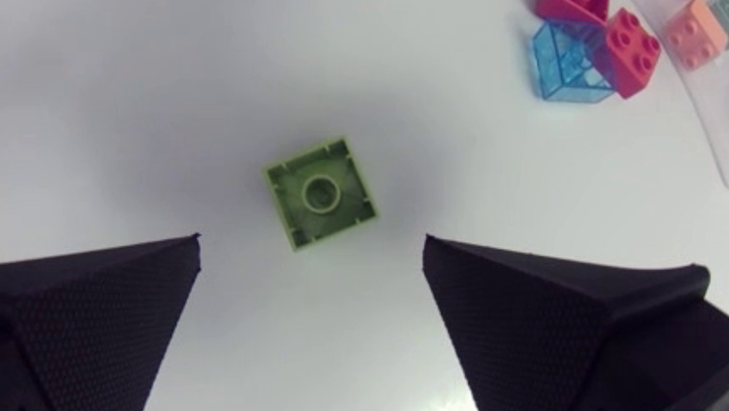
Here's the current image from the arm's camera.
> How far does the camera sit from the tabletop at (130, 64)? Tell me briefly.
Close to 15.3 cm.
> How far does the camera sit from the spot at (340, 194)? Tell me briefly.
Close to 13.4 cm.
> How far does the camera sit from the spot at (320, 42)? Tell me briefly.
Close to 15.5 cm.
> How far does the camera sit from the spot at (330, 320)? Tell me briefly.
Close to 14.8 cm.
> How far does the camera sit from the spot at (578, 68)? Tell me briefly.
Close to 13.8 cm.
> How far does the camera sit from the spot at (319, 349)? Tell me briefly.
Close to 14.8 cm.
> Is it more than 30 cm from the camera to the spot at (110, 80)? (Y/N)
N
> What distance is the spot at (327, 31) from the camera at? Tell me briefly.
I'd say 15.6 cm.
